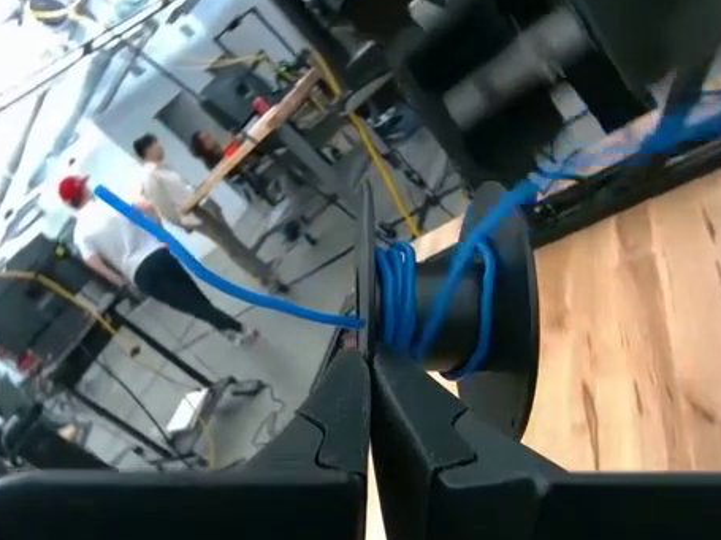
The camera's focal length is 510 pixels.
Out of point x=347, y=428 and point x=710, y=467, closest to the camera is point x=347, y=428.
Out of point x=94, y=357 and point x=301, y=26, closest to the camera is point x=301, y=26.
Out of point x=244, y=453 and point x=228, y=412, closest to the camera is point x=244, y=453.
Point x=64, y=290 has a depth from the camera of 2.43 metres.
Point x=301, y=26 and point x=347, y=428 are 1.07 metres apart.
